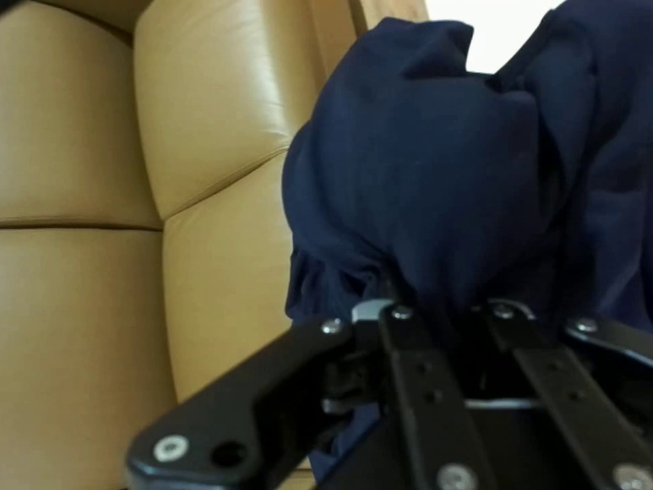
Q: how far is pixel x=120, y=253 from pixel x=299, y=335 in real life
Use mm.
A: ~1137 millimetres.
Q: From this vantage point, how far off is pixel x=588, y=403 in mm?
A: ~88 millimetres.
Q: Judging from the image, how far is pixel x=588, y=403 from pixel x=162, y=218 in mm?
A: ~1230 millimetres.
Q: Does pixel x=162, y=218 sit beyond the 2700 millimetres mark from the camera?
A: No.
